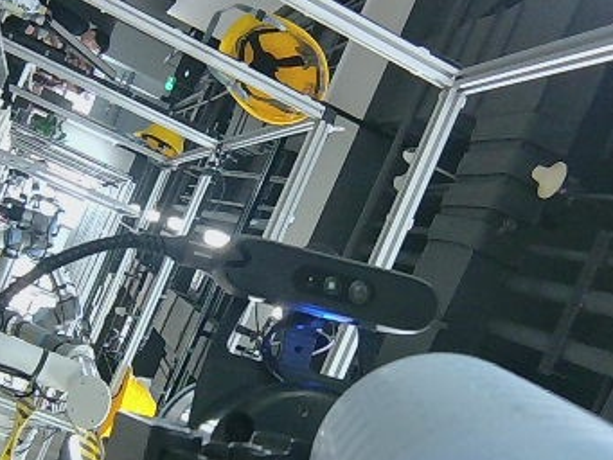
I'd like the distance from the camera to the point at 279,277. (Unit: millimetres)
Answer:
Roughly 316 millimetres
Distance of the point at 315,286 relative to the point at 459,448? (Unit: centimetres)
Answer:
Roughly 18.1 centimetres
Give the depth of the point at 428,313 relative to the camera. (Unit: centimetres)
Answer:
Roughly 32.4 centimetres
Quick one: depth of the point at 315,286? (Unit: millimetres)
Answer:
Roughly 318 millimetres
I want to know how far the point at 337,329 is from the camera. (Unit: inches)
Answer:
Roughly 13.1 inches
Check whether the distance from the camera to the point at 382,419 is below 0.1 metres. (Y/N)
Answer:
N
